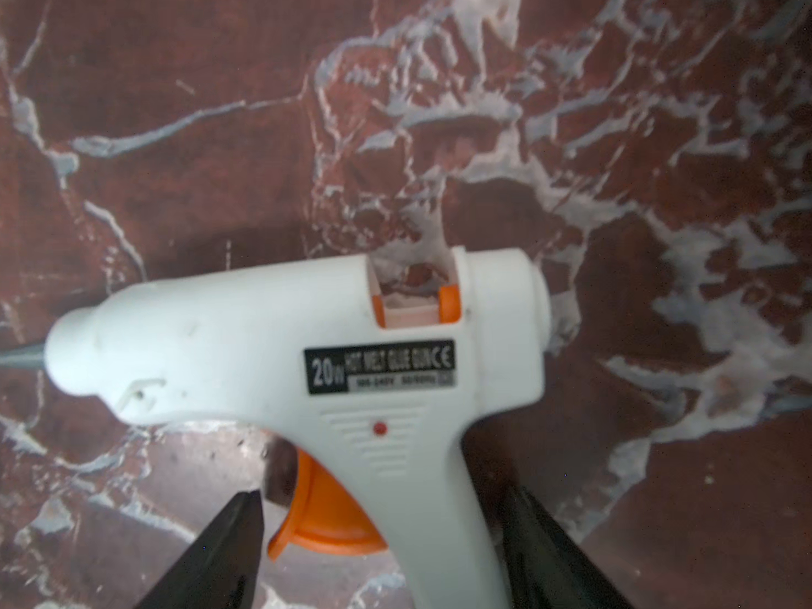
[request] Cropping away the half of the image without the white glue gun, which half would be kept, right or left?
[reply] left
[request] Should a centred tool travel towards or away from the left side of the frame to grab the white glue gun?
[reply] towards
